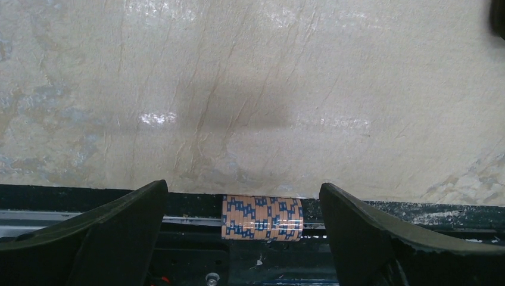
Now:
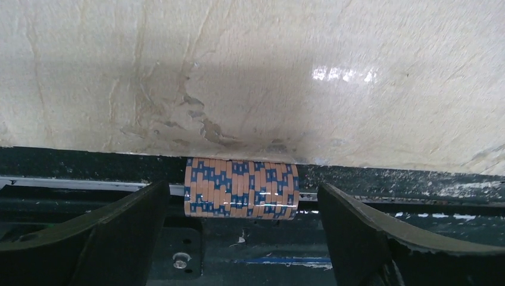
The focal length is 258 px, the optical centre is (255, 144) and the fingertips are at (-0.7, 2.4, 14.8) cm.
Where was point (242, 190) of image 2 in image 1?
[262, 217]
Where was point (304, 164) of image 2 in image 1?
[305, 198]
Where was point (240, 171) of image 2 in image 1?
[260, 204]
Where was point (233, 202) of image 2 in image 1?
[256, 226]
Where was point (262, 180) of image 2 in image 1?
[277, 209]
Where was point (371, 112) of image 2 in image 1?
[349, 160]
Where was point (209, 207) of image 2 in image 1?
[240, 230]
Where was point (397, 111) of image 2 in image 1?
[366, 159]
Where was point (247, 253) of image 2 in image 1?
[263, 275]
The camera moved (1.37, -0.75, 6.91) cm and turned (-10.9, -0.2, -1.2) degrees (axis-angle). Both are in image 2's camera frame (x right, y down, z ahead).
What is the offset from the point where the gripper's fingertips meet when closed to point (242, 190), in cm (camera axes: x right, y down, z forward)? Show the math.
In image 1: (262, 217)
Lens distortion: small
With the camera's turn undone = (262, 217) rotated by (10.9, 0.2, 1.2) degrees = (262, 166)
Shift in y = 166 - 190 = -24 px
Pixels from centre = 166 - 144 = 22 px
Depth = (focal length · move down - pixels from centre · move ahead) / shift = (258 · (-0.75) - 22 · 6.91) / (-24) = (-193.5 - 152.02) / (-24) = -345.52 / (-24) = 14.4 cm
Right of the camera = (x - centre x) · depth / focal length = (242 - 255) · 14.4 / 258 = -0.7 cm
Down from the camera = (y - centre y) · depth / focal length = (190 - 144) · 14.4 / 258 = 2.6 cm
Offset = (right, down, depth) - fingertips = (-0.7, 2.6, 14.4) - (-0.7, 2.4, 14.8) = (0.0, 0.2, -0.4) cm
Between the fingers? yes
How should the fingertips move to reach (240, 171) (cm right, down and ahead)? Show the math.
In image 1: (260, 204)
Lens distortion: small
With the camera's turn undone = (260, 204) rotated by (10.9, 0.2, 1.2) degrees = (260, 154)
Shift in x = 260 - 240 = 20 px
Pixels from centre = 260 - 255 = 5 px
Depth = (focal length · move right - pixels from centre · move ahead) / shift = (258 · 1.37 - 5 · 6.91) / 20 = (353.46 - 34.55) / 20 = 318.91 / 20 = 15.9 cm
Right of the camera = (x - centre x) · depth / focal length = (240 - 255) · 15.9 / 258 = -0.9 cm
Down from the camera = (y - centre y) · depth / focal length = (171 - 144) · 15.9 / 258 = 1.7 cm
Offset = (right, down, depth) - fingertips = (-0.9, 1.7, 15.9) - (-0.7, 2.4, 14.8) = (-0.2, -0.7, 1.1) cm
Between the fingers? maybe
